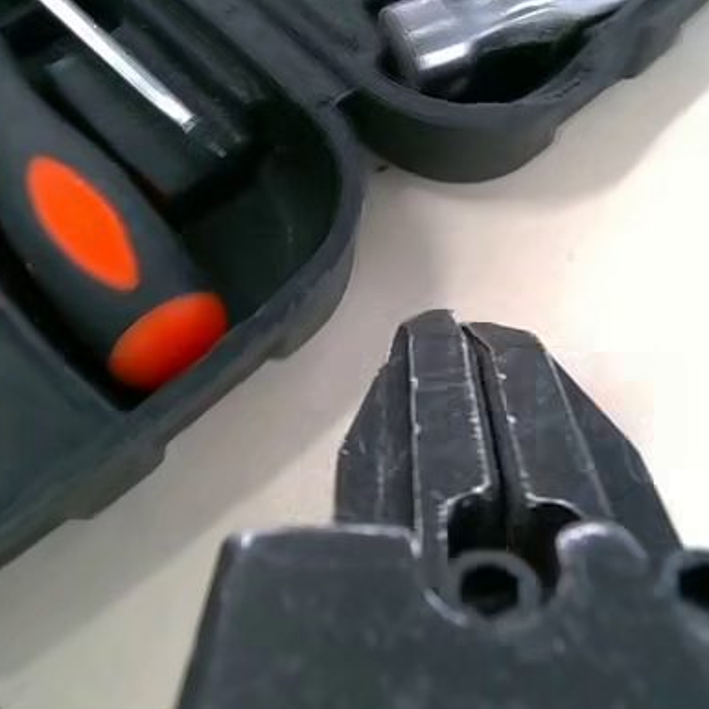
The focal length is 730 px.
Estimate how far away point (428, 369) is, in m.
0.080
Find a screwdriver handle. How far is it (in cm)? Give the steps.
Position in the image: (113, 267)
Edges: (4, 232), (107, 157)
Size in the image = sqrt((107 - 4)^2 + (232 - 157)^2) = 127 px
Physical size: about 2.4 cm
Distance from the camera = focal length * physical size / size in the image = 730 * 2.4 / 127 = 13.8 cm
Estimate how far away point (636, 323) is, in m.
0.157
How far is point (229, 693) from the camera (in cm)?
4.3
